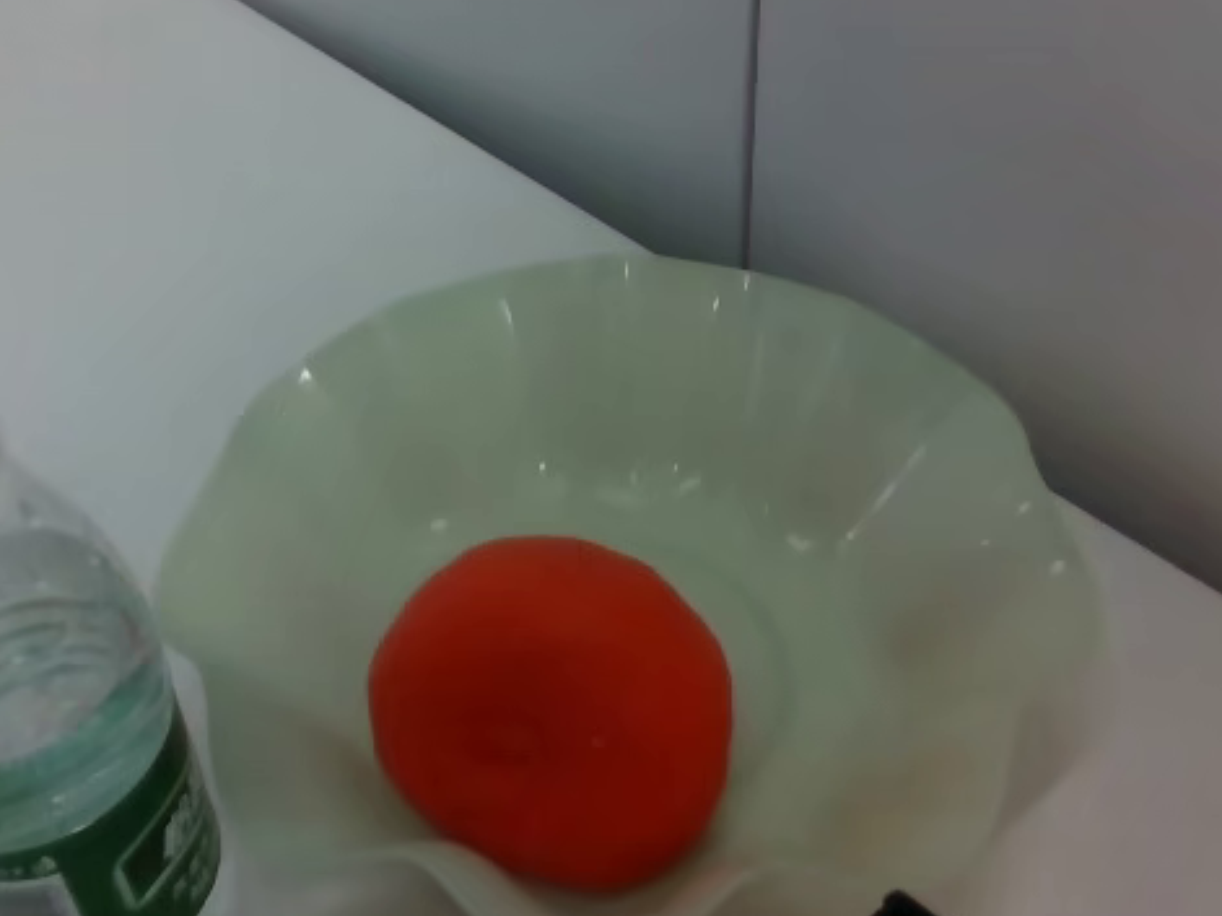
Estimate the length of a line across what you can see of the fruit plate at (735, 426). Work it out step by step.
True size ≈ 20.7 cm
Opposite edges: (214, 716), (1045, 488)
Size in the image = √((1045 - 214)² + (716 - 488)²) = 862 px
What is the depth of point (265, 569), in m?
0.405
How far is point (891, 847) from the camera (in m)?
0.348
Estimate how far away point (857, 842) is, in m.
0.357
